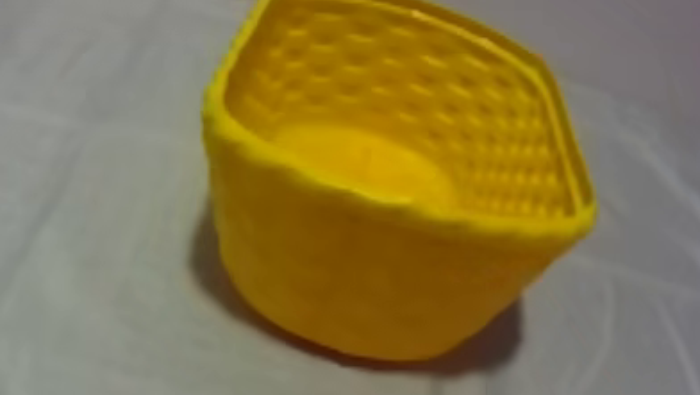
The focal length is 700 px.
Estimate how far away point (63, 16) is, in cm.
52.7
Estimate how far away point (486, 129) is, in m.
0.414
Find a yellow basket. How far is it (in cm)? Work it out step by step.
Location: (350, 238)
Edges: (209, 90), (550, 260)
Apparent size = sqrt((550 - 209)**2 + (260 - 90)**2) = 381 px
Actual size ~ 15.8 cm
Distance from the camera = focal length * actual size / apparent size = 700 * 15.8 / 381 = 29.0 cm
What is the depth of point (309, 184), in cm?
25.6
